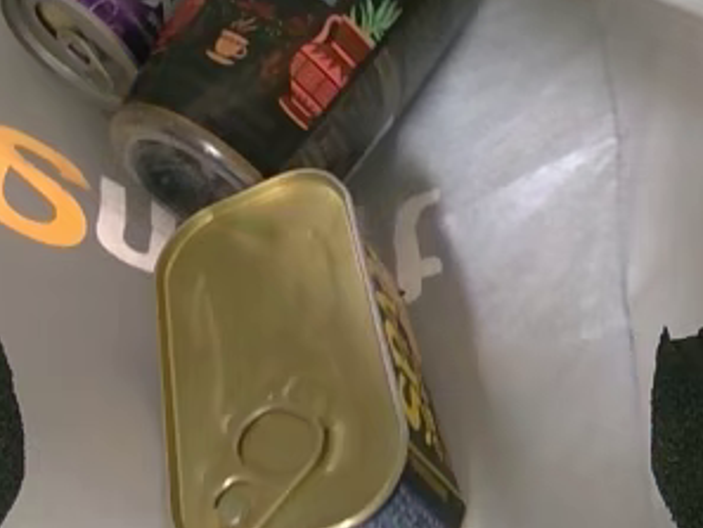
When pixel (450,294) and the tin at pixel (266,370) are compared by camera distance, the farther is pixel (450,294).
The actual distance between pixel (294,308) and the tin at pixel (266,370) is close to 1.7 centimetres.
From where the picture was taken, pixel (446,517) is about 23.4 centimetres away.
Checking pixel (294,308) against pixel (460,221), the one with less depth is pixel (294,308).
